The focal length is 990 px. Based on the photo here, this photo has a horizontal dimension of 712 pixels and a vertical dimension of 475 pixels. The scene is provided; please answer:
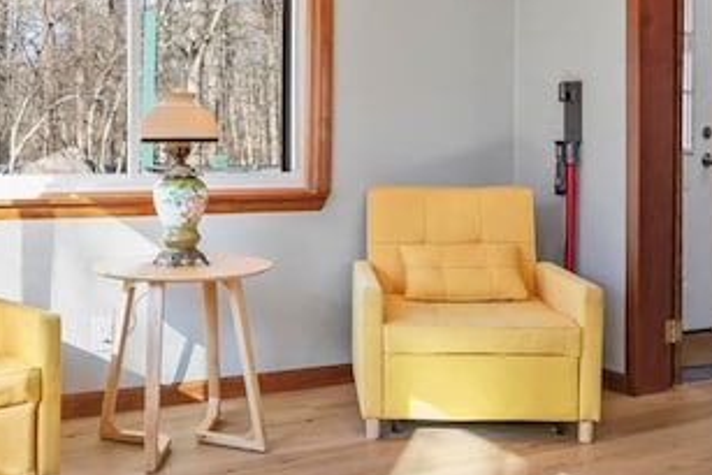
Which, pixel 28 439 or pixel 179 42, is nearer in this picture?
pixel 28 439

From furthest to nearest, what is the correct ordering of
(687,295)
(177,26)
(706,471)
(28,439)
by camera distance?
(687,295)
(177,26)
(706,471)
(28,439)

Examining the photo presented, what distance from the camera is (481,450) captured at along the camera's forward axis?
336 cm

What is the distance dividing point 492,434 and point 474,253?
695mm

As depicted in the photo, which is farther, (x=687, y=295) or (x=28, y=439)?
(x=687, y=295)

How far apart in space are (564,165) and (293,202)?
118 centimetres

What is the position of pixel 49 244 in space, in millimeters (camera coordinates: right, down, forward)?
(-1100, 25, 3485)

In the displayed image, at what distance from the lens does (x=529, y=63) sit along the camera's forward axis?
4.44 meters

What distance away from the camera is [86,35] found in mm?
3598

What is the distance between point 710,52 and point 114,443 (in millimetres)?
3500

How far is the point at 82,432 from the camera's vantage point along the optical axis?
3.41m

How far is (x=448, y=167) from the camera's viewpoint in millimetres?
4383

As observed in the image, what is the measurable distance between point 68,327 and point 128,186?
572 millimetres

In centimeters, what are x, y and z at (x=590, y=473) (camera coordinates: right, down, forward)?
(71, 72, 315)

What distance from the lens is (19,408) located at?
263 centimetres

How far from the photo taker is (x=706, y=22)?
499cm

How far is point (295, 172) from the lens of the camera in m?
4.08

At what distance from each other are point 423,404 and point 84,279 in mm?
1287

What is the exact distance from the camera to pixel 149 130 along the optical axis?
315 centimetres

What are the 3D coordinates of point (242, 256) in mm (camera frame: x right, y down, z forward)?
(-432, 68, 3726)

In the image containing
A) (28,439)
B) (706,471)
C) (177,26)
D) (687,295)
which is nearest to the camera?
(28,439)

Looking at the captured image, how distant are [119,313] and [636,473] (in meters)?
1.80

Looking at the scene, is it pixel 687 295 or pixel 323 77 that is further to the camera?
pixel 687 295
